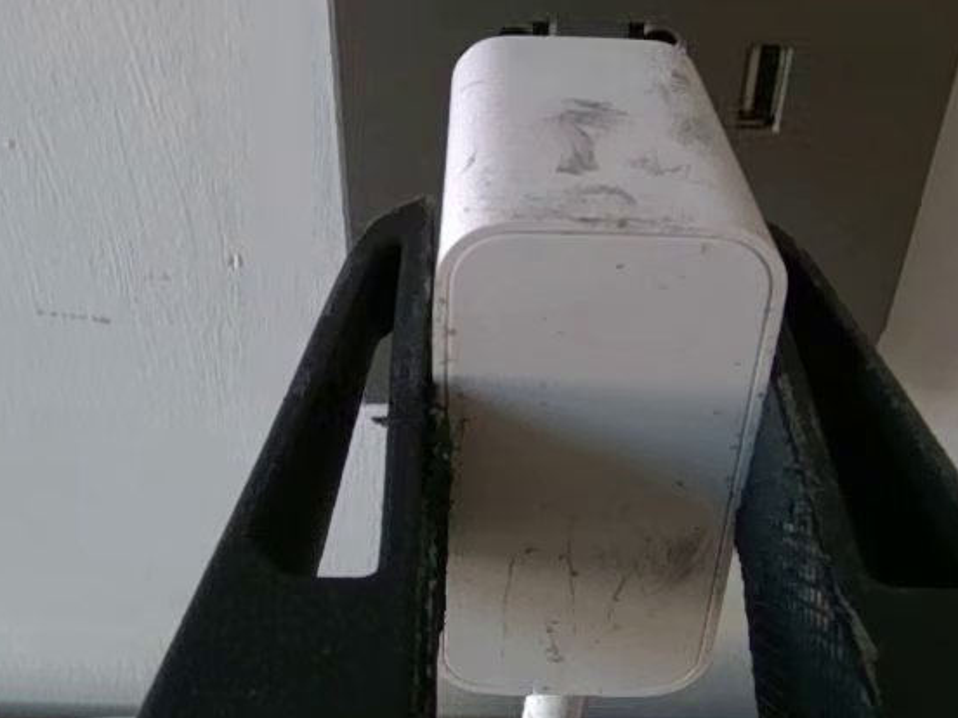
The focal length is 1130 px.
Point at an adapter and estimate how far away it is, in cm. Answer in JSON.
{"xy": [604, 378], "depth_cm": 9.5}
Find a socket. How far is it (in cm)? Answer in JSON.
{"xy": [859, 103], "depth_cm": 16.1}
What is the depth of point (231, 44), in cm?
16.8
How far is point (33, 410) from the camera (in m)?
0.208
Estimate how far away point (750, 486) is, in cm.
9.9
